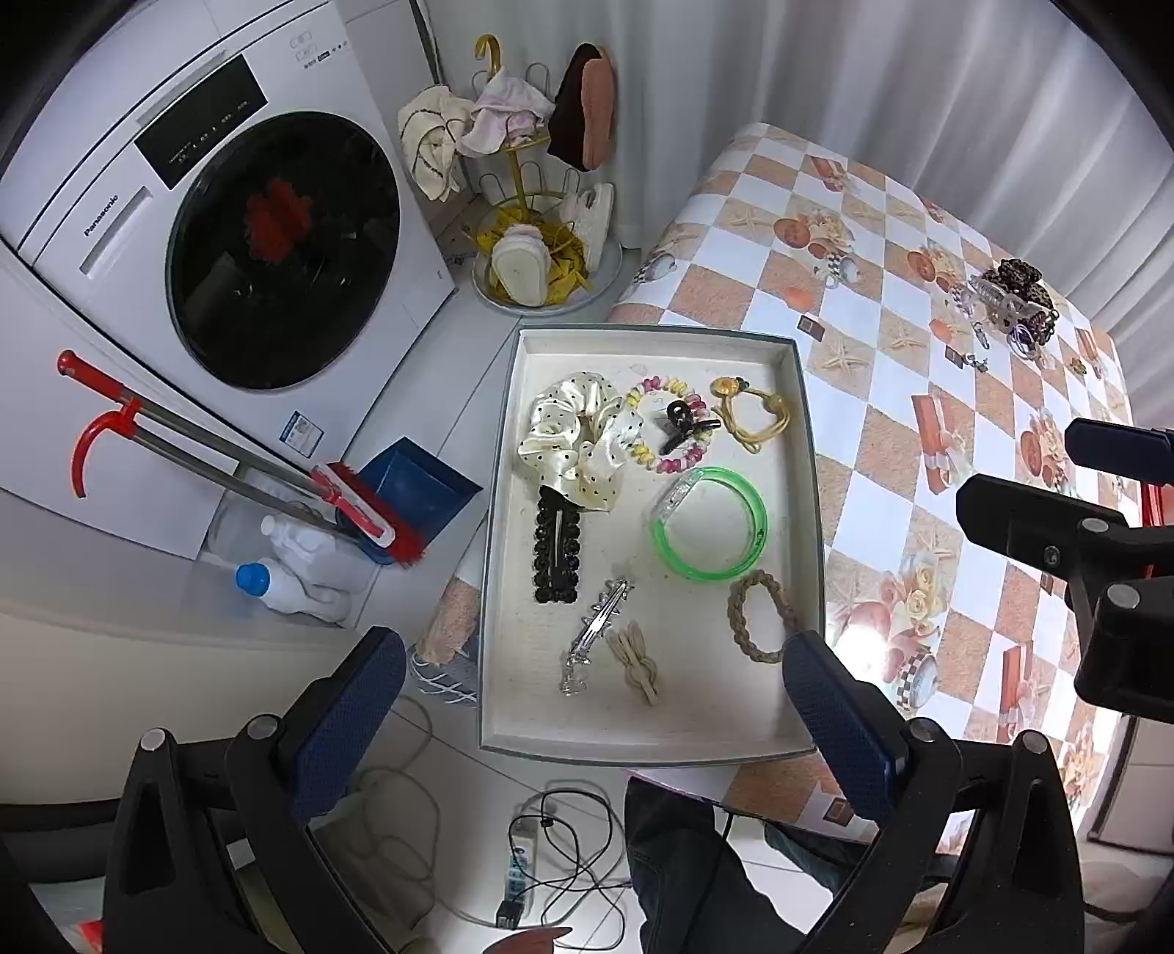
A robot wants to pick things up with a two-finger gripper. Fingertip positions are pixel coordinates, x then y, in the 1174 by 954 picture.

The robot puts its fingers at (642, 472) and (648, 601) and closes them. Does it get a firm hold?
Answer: No

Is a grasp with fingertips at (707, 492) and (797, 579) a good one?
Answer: No

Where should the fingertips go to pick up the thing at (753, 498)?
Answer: [[660, 481], [756, 573]]

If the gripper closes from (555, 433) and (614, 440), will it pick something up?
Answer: No

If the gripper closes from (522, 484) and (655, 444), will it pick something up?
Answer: Yes

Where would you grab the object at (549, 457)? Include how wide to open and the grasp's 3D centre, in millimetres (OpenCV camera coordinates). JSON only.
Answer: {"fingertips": [[524, 426], [627, 490]], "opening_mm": 80, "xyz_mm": [-12, -28, 287]}

